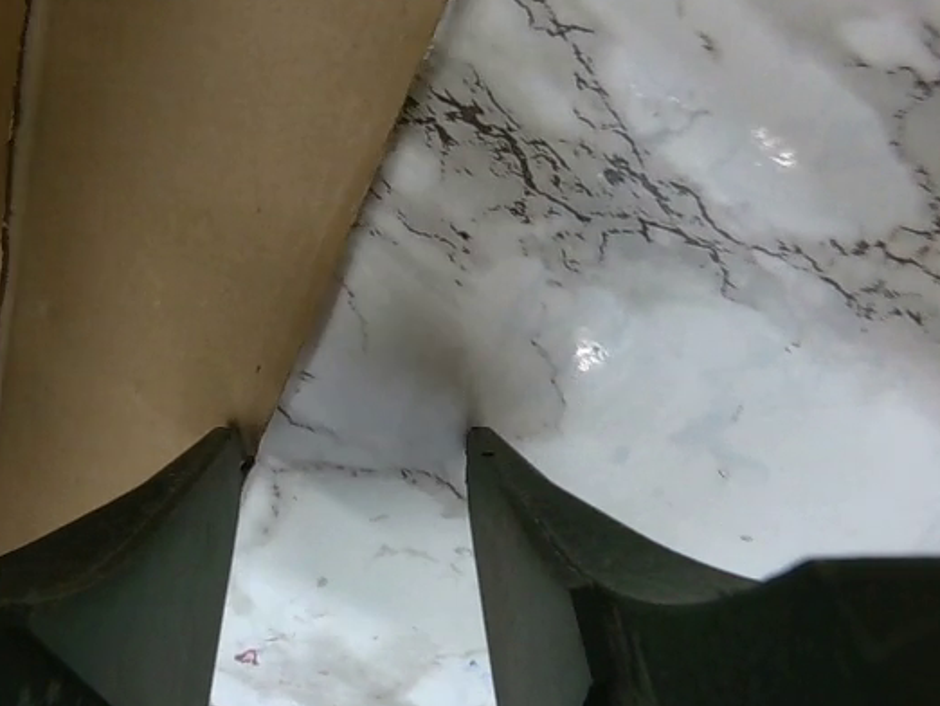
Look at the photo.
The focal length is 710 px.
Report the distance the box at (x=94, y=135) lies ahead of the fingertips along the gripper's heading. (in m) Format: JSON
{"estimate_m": 0.029}
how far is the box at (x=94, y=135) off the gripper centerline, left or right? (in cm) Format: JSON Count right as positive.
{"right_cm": -4.5}
